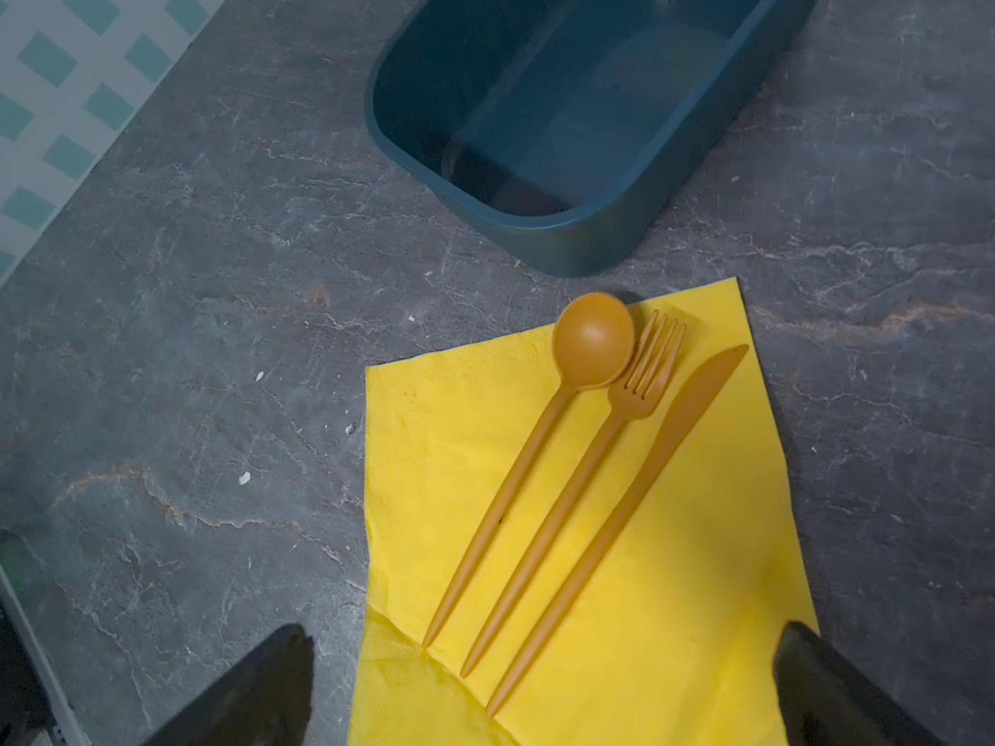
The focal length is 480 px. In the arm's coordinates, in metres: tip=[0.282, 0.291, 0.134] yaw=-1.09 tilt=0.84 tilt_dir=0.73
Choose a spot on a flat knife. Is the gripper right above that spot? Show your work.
Flat knife: pixel (646, 466)
Spot straight below the gripper: (613, 609)
Error right in the image ≈ 0.018 m
Error up in the image ≈ 0.057 m
Image right, in the arm's axes = (cos(yaw), sin(yaw)) = (cos(-1.09), sin(-1.09)) = (0.462, -0.887)
Image up, in the arm's axes = (-sin(yaw), cos(yaw)) = (0.887, 0.462)
Move = error right × image right + error up × image up = 0.018 × (0.462, -0.887) + 0.057 × (0.887, 0.462) = (0.059, 0.010) m
Target = tip + move = (0.282, 0.291) + (0.059, 0.010) = (0.341, 0.301) m
Length of the move = √(0.059² + 0.010²) = 0.060 m
Lined up (within 0.02 m)? 0.060 ≥ 0.02, so no
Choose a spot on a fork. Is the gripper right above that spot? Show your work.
Fork: pixel (639, 378)
Spot straight below the gripper: (613, 609)
Error right in the image ≈ 0.018 m
Error up in the image ≈ 0.095 m
Image right, in the arm's axes = (cos(yaw), sin(yaw)) = (cos(-1.09), sin(-1.09)) = (0.462, -0.887)
Image up, in the arm's axes = (-sin(yaw), cos(yaw)) = (0.887, 0.462)
Move = error right × image right + error up × image up = 0.018 × (0.462, -0.887) + 0.095 × (0.887, 0.462) = (0.093, 0.028) m
Target = tip + move = (0.282, 0.291) + (0.093, 0.028) = (0.375, 0.319) m
Length of the move = √(0.093² + 0.028²) = 0.097 m
Lined up (within 0.02 m)? 0.097 ≥ 0.02, so no
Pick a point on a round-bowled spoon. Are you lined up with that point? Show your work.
Round-bowled spoon: pixel (591, 340)
Spot straight below the gripper: (613, 609)
Error right in the image ≈ -0.003 m
Error up in the image ≈ 0.112 m
Image right, in the arm's axes = (cos(yaw), sin(yaw)) = (cos(-1.09), sin(-1.09)) = (0.462, -0.887)
Image up, in the arm's axes = (-sin(yaw), cos(yaw)) = (0.887, 0.462)
Move = error right × image right + error up × image up = -0.003 × (0.462, -0.887) + 0.112 × (0.887, 0.462) = (0.098, 0.054) m
Target = tip + move = (0.282, 0.291) + (0.098, 0.054) = (0.380, 0.345) m
Length of the move = √(0.098² + 0.054²) = 0.112 m
Lined up (within 0.02 m)? 0.112 ≥ 0.02, so no
